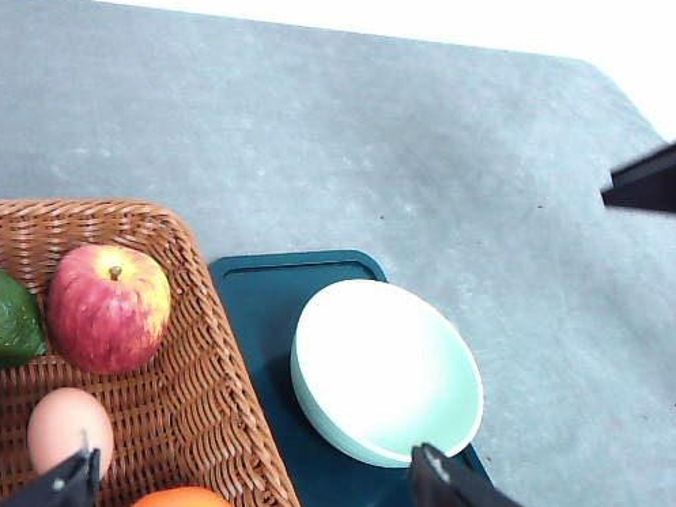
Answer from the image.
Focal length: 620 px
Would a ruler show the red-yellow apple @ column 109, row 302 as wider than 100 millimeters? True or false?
false
